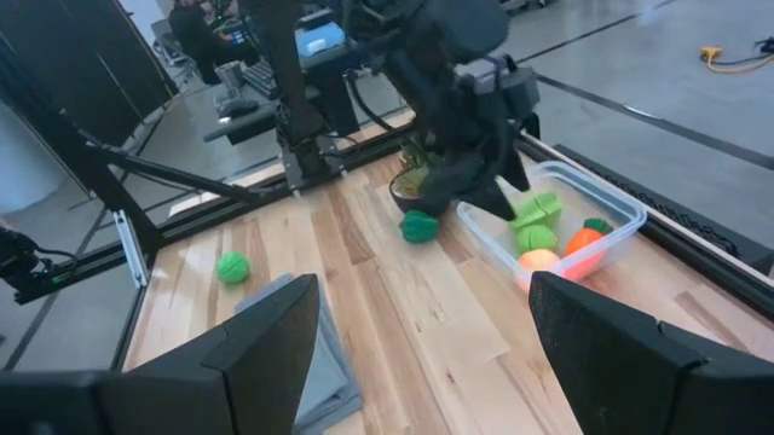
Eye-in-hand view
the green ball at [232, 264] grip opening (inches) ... 2.0
